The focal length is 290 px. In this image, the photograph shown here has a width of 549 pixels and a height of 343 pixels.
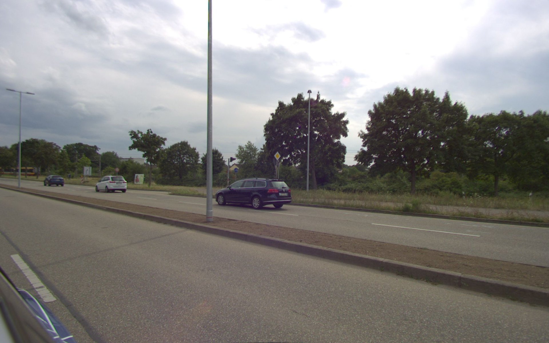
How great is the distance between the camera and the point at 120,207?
10974mm

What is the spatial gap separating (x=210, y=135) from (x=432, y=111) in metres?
29.7

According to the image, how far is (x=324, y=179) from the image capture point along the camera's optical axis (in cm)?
6911

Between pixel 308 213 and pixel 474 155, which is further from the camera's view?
pixel 474 155

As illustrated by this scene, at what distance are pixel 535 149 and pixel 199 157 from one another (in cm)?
6703

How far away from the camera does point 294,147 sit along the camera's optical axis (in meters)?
35.9

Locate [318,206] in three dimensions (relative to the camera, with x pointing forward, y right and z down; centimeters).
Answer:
(1550, 264, 192)

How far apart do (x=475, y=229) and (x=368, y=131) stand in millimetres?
29796

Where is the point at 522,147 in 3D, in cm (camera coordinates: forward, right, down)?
(3134, 2771, -244)

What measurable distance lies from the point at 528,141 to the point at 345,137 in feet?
62.4

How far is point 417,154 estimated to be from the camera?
1143 inches

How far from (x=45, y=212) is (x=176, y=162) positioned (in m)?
64.2

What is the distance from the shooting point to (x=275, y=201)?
1277 cm

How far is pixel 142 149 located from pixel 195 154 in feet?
126

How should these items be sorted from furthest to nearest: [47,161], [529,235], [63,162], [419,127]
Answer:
[47,161] → [63,162] → [419,127] → [529,235]

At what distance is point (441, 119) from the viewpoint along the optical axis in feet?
98.6

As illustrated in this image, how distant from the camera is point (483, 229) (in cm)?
836

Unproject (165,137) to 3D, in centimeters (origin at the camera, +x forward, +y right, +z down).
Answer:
(4115, -1515, -462)

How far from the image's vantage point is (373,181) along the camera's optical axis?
6623 cm

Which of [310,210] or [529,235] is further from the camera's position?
[310,210]

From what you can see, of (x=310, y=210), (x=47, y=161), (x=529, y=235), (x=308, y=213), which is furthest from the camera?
(x=47, y=161)

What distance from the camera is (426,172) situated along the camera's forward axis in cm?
3601
